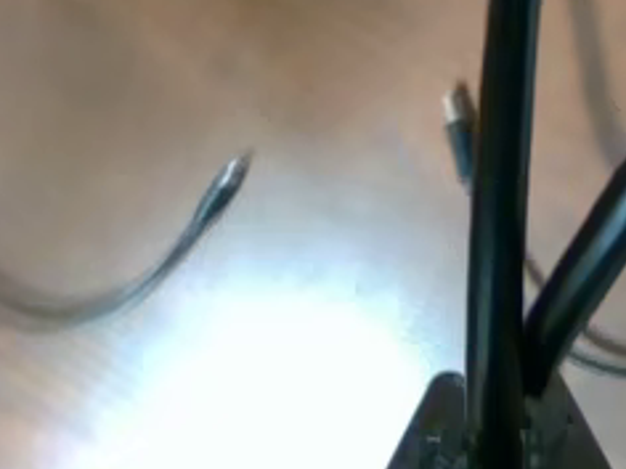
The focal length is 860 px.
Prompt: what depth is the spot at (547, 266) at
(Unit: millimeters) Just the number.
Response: 374

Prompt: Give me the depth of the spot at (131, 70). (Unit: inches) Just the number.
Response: 16.8

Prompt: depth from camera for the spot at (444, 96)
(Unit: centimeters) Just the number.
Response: 38.2

